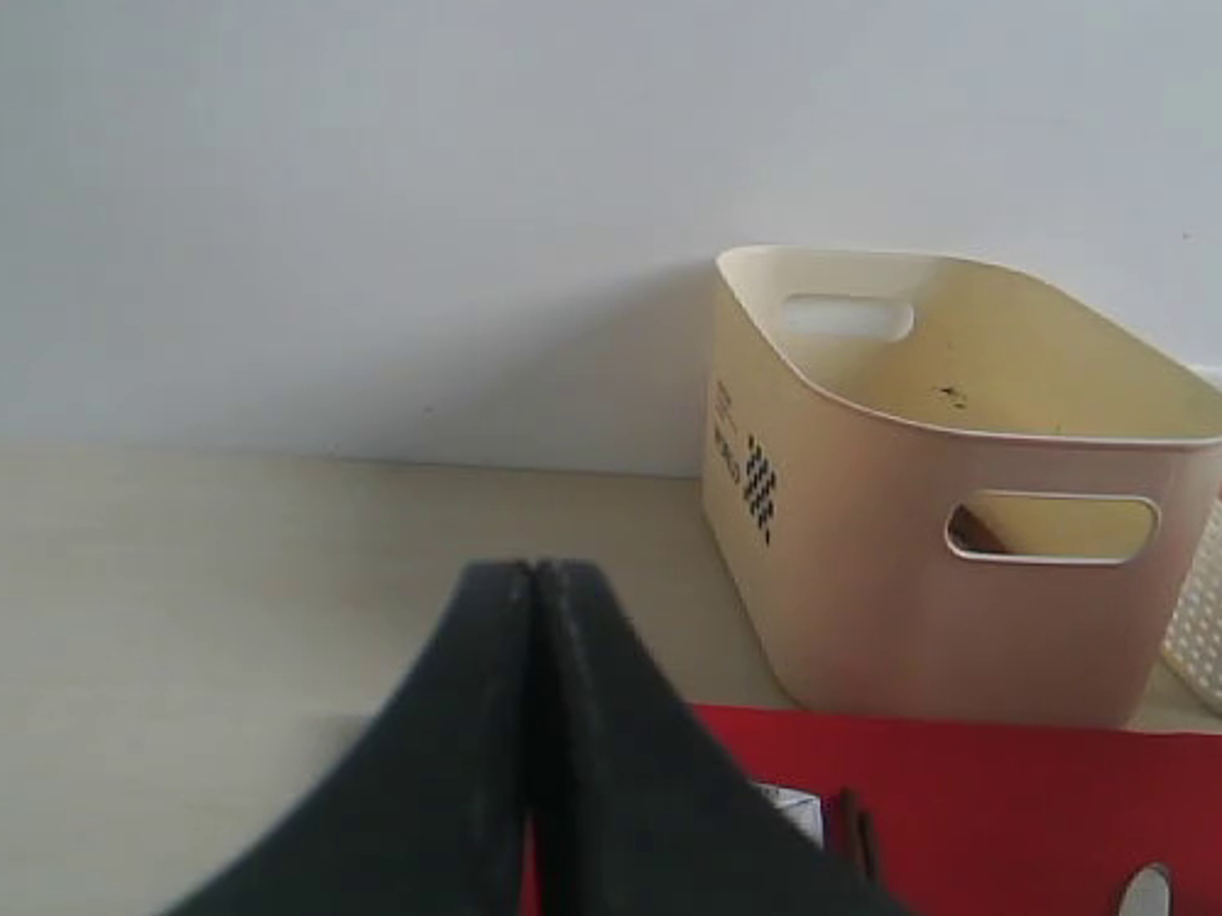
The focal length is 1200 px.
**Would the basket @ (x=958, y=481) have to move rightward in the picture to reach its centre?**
no

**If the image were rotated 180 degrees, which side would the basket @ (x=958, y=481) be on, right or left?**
left

